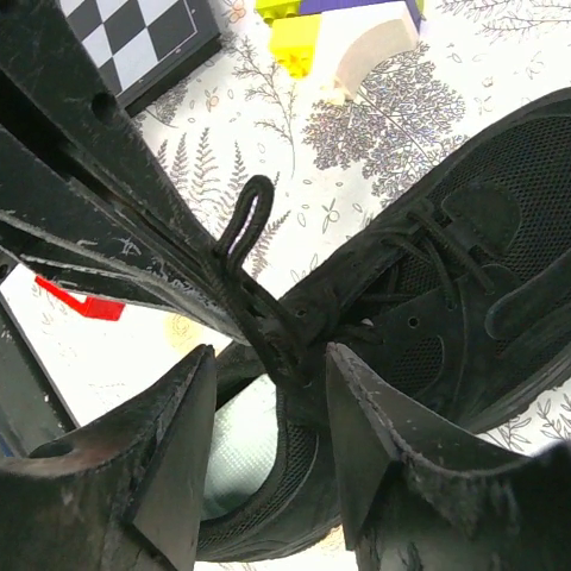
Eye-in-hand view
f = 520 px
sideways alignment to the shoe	Right: 3.0 inches.
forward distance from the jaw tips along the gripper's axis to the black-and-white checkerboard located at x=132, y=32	12.3 inches.
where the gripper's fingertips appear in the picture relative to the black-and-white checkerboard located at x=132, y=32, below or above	Below.
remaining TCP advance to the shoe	1.6 inches.
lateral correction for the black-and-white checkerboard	Left.
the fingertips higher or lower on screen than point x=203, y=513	Higher.
